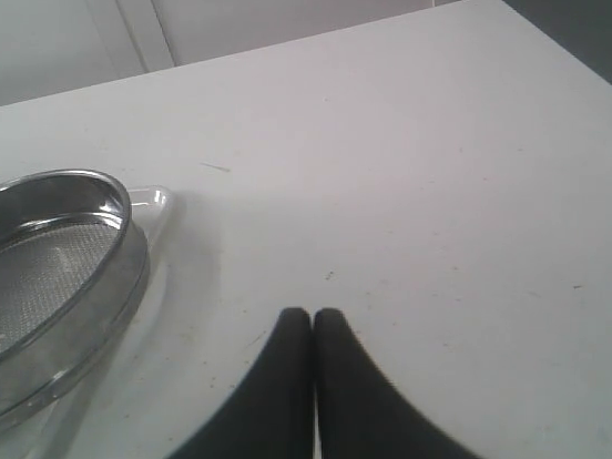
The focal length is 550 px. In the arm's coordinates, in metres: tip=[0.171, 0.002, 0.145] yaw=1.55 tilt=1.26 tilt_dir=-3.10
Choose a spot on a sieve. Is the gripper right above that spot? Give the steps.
Sieve: pixel (100, 291)
Spot straight below the gripper: below the image
Gap right in the image ≈ -0.134 m
Gap up in the image ≈ 0.137 m
Image right, in the arm's axes = (cos(yaw), sin(yaw)) = (cos(1.55), sin(1.55)) = (0.021, 1.000)
Image up, in the arm's axes = (-sin(yaw), cos(yaw)) = (-1.000, 0.021)
Move = gap right × image right + gap up × image up = -0.134 × (0.021, 1.000) + 0.137 × (-1.000, 0.021) = (-0.140, -0.131) m
New position = tip + move = (0.171, 0.002) + (-0.140, -0.131) = (0.031, -0.129) m
Length of the move = √((-0.140)² + (-0.131)²) = 0.192 m
Lined up (within 0.02 m)? 0.192 ≥ 0.02, so no
